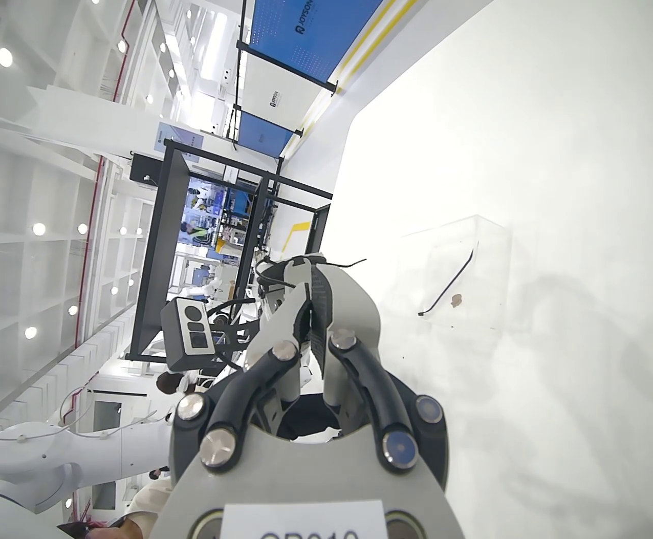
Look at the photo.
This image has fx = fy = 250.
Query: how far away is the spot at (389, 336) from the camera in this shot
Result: 33.8 cm
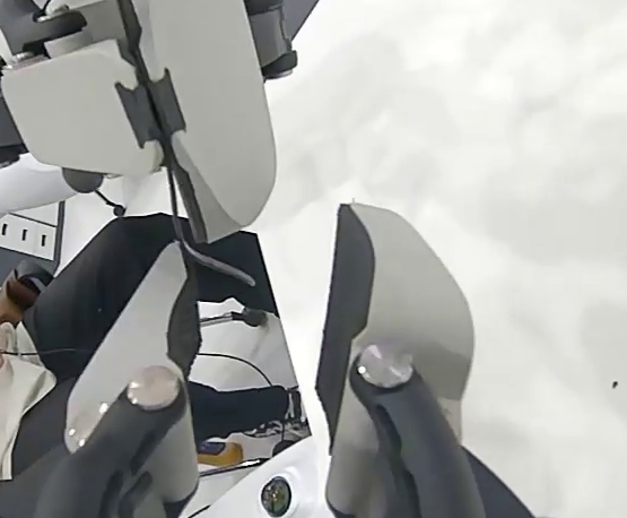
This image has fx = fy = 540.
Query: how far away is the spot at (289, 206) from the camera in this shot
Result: 39.9 cm
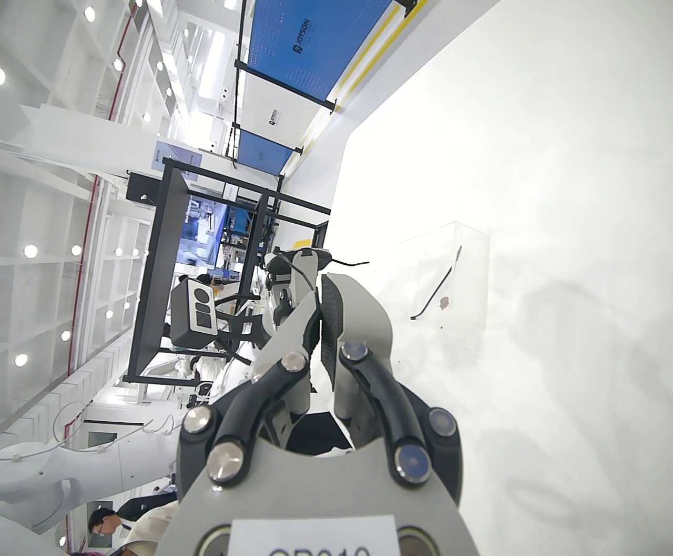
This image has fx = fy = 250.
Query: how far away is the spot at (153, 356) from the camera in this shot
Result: 87.3 cm
